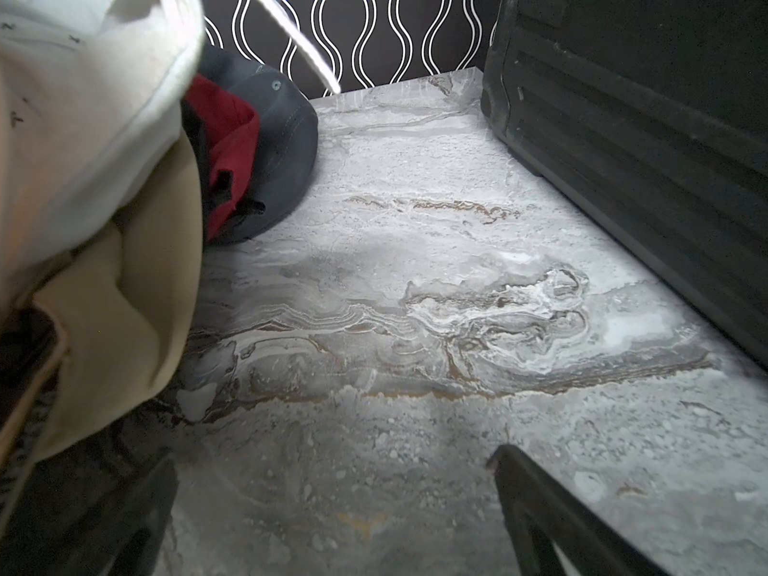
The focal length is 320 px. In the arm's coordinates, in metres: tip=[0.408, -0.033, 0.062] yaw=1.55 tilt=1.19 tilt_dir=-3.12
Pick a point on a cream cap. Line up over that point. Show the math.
Cream cap: pixel (43, 150)
Spot straight below the gripper: (353, 499)
Error right in the picture ≈ -0.077 m
Error up in the picture ≈ 0.057 m
Picture right, in the arm's axes = (cos(yaw), sin(yaw)) = (cos(1.55), sin(1.55)) = (0.021, 1.000)
Picture up, in the arm's axes = (-sin(yaw), cos(yaw)) = (-1.000, 0.021)
Move = error right × picture right + error up × picture up = -0.077 × (0.021, 1.000) + 0.057 × (-1.000, 0.021) = (-0.059, -0.076) m
Target = tip + move = (0.408, -0.033) + (-0.059, -0.076) = (0.349, -0.109) m
Distance to move = √((-0.059)² + (-0.076)²) = 0.096 m
Lined up before moving (within 0.02 m)? 0.096 ≥ 0.02, so no
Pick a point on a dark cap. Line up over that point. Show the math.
Dark cap: pixel (279, 140)
Spot straight below the gripper: (353, 499)
Error right in the picture ≈ -0.054 m
Error up in the picture ≈ 0.222 m
Picture right, in the arm's axes = (cos(yaw), sin(yaw)) = (cos(1.55), sin(1.55)) = (0.021, 1.000)
Picture up, in the arm's axes = (-sin(yaw), cos(yaw)) = (-1.000, 0.021)
Move = error right × picture right + error up × picture up = -0.054 × (0.021, 1.000) + 0.222 × (-1.000, 0.021) = (-0.223, -0.049) m
Target = tip + move = (0.408, -0.033) + (-0.223, -0.049) = (0.185, -0.082) m
Distance to move = √((-0.223)² + (-0.049)²) = 0.228 m
Lined up before moving (within 0.02 m)? 0.228 ≥ 0.02, so no
